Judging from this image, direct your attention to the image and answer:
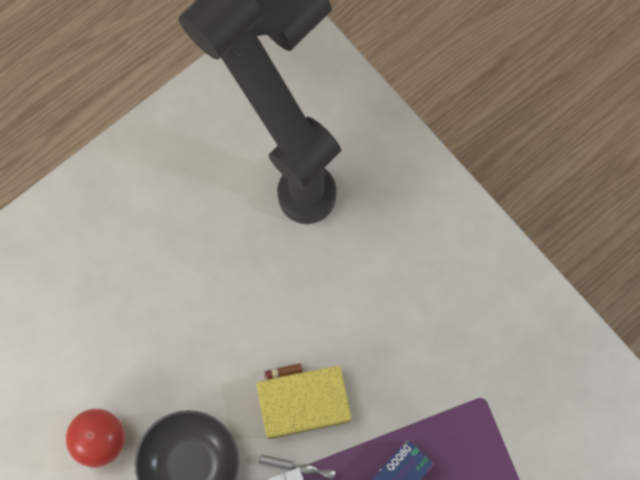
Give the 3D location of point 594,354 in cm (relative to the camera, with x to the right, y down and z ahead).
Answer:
(36.4, 15.2, 157.9)

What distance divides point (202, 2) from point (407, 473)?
2.122ft

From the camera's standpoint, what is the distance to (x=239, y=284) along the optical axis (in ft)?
5.263

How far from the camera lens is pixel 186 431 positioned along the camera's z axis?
1549mm

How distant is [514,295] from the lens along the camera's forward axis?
1599 millimetres

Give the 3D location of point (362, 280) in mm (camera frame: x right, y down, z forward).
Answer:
(57, 55, 1605)

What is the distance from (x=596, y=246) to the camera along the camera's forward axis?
90.73 inches

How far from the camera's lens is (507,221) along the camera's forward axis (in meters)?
1.624

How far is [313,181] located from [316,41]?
0.288 m

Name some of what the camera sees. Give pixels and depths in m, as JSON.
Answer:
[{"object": "battery", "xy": [283, 371], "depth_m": 1.561}, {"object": "sponge", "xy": [303, 402], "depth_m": 1.532}]

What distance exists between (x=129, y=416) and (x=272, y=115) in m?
0.469

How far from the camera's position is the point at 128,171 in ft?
5.394

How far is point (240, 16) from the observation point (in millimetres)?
1243

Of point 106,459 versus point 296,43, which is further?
point 106,459

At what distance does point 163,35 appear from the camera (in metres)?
2.416

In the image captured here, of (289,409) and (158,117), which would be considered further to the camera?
(158,117)

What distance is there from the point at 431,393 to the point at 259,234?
0.315 m

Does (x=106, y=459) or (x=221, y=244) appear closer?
(x=106, y=459)
